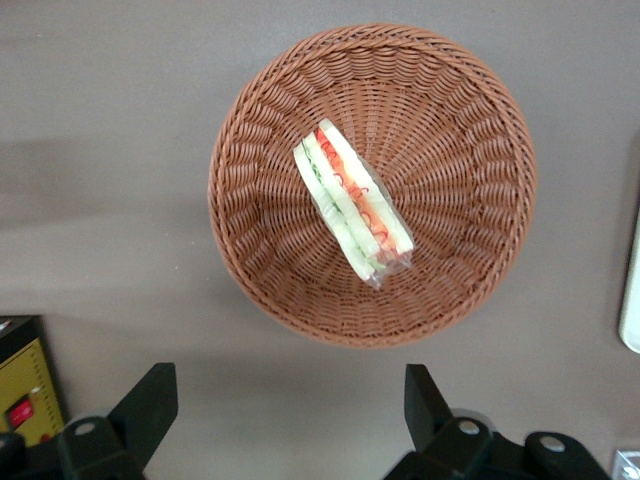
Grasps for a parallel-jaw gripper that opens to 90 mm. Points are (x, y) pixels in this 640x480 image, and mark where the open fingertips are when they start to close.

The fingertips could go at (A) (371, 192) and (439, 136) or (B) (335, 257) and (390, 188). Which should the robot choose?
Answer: B

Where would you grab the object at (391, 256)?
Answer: [[330, 245], [394, 192]]

